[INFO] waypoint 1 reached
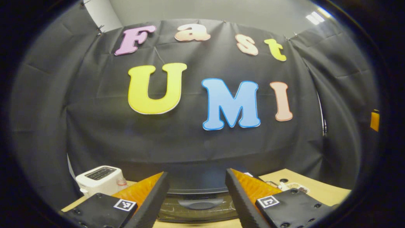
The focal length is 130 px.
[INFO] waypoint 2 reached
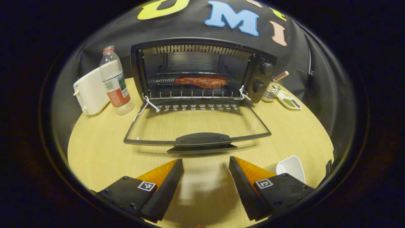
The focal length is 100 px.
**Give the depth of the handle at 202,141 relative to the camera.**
Around 5.8 in.

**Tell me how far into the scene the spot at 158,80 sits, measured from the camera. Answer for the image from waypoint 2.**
It's about 11.4 in away.

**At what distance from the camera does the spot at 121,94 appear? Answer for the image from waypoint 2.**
Approximately 7.9 in.

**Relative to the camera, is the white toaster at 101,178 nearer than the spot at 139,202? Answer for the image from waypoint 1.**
nope

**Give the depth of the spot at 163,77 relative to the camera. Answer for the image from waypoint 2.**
I'd estimate 11.9 in.

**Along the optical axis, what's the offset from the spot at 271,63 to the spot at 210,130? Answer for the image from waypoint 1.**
Depth difference is -6.1 in.

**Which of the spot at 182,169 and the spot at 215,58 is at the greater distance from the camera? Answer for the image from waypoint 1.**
It would be the spot at 215,58.

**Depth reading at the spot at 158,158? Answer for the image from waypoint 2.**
Its depth is about 6.2 in.

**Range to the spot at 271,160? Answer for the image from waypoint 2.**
6.3 in.

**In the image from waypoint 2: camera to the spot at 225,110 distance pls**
I'd say 10.0 in.

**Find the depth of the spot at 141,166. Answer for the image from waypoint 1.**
Around 22.2 in.

